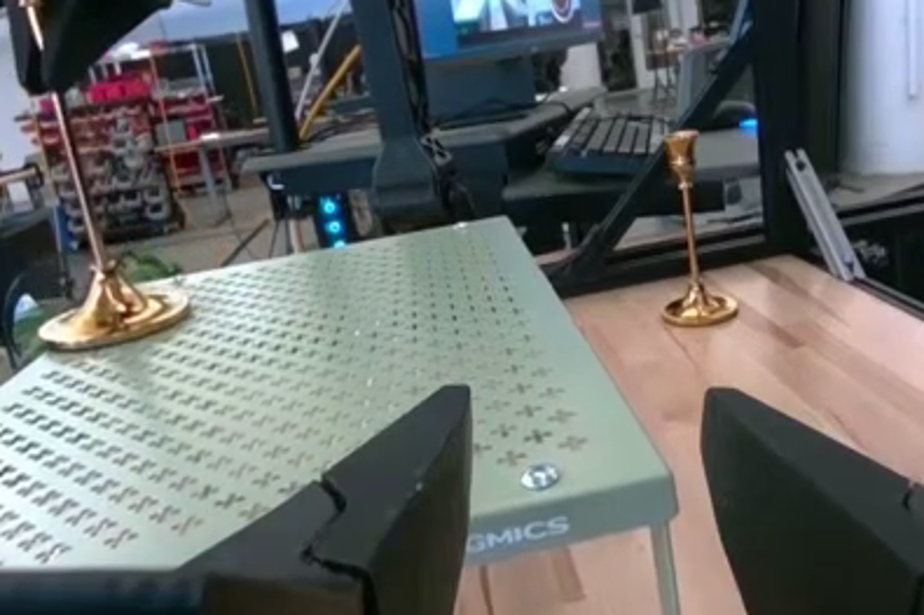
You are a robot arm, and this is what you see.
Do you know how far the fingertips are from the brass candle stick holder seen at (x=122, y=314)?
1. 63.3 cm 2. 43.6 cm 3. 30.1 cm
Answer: 3
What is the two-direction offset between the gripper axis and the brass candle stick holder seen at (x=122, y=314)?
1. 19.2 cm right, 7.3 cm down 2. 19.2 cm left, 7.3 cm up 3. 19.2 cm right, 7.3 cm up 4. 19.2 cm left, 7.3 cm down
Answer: 4
